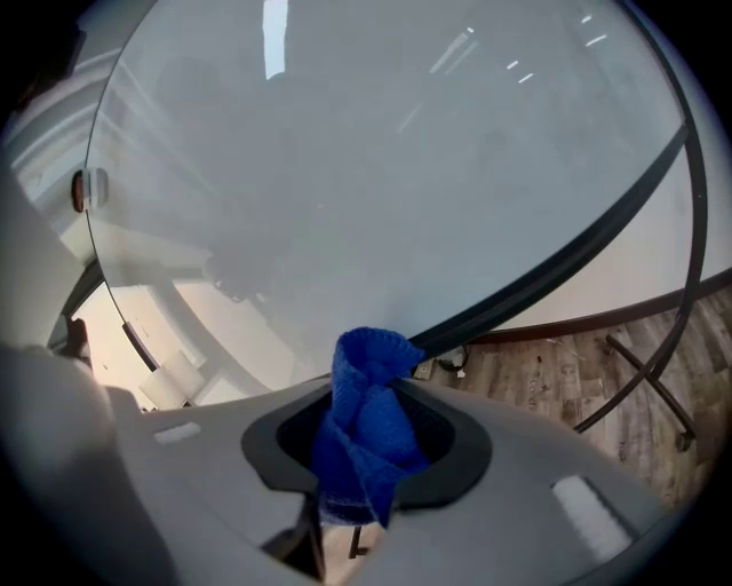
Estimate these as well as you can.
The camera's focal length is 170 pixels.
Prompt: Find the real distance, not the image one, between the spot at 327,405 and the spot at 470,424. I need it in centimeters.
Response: 6.7 cm

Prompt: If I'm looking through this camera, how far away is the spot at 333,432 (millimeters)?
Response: 70 mm

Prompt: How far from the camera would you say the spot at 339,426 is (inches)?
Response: 2.8 in

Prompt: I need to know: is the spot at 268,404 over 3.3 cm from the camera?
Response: Yes

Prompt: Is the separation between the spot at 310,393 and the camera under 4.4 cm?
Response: No

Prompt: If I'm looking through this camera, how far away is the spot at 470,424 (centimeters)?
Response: 5.0 cm

